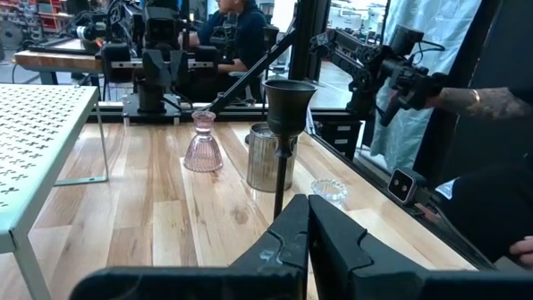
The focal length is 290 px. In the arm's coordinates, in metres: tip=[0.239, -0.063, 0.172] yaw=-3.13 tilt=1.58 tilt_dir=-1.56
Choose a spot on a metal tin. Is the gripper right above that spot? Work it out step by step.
Metal tin: at (264, 160)
Going straight down, the gripper lands: below the picture
Error right in the picture ≈ -0.032 m
Error up in the picture ≈ 0.331 m
Picture right, in the arm's axes = (cos(yaw), sin(yaw)) = (cos(-3.13), sin(-3.13)) = (-1.000, -0.012)
Picture up, in the arm's axes = (-sin(yaw), cos(yaw)) = (0.012, -1.000)
Move = error right * picture right + error up * picture up = -0.032 * (-1.000, -0.012) + 0.331 * (0.012, -1.000) = (0.036, -0.331) m
New position = tip + move = (0.239, -0.063) + (0.036, -0.331) = (0.275, -0.394) m
Distance to move = sqrt(0.036^2 + (-0.331)^2) = 0.333 m
Lined up (within 0.02 m)? 0.333 >= 0.02, so no
